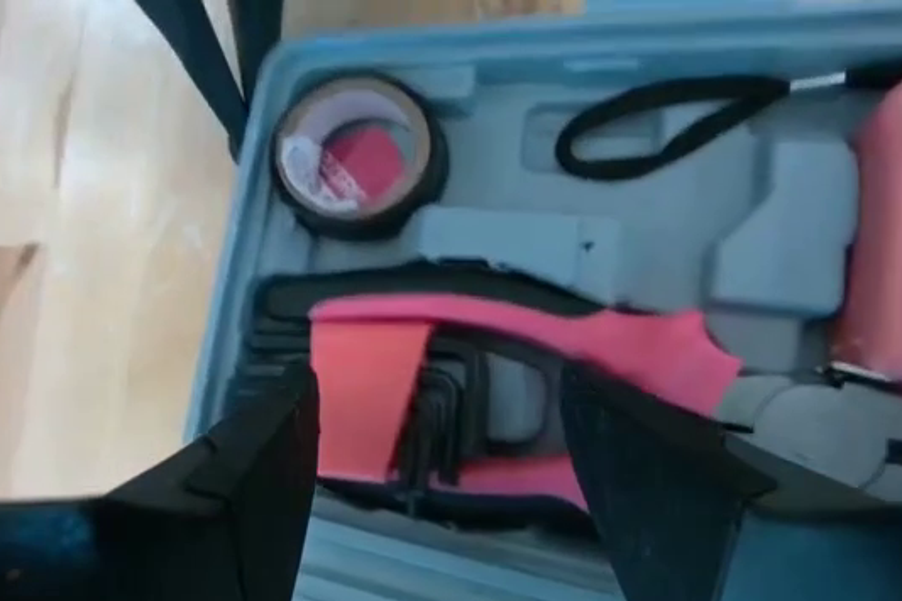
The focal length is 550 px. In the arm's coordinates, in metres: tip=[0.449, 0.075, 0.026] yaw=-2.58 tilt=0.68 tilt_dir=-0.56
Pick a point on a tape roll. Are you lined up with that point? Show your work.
Tape roll: at (351, 100)
Where the gripper would land, going straight down: (461, 402)
Offset right in the picture: about -0.026 m
Offset up in the picture: about 0.078 m
Picture right, in the arm's axes = (cos(yaw), sin(yaw)) = (cos(-2.58), sin(-2.58)) = (-0.846, -0.533)
Picture up, in the arm's axes = (-sin(yaw), cos(yaw)) = (0.533, -0.846)
Move = offset right * picture right + offset up * picture up = -0.026 * (-0.846, -0.533) + 0.078 * (0.533, -0.846) = (0.064, -0.052) m
Goal = tip + move = (0.449, 0.075) + (0.064, -0.052) = (0.513, 0.023) m
Distance to move = sqrt(0.064^2 + (-0.052)^2) = 0.082 m
Lined up (within 0.02 m)? 0.082 >= 0.02, so no
